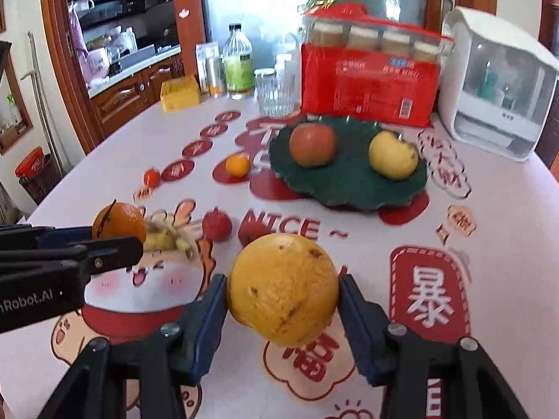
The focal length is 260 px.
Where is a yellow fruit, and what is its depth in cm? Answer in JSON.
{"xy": [282, 280], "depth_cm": 9.6}
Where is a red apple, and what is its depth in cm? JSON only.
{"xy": [217, 226], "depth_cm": 26.9}
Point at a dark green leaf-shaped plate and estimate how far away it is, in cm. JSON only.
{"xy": [347, 180], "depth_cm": 34.2}
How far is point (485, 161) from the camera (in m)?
0.397
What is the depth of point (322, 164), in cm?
35.7
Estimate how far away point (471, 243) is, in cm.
26.4
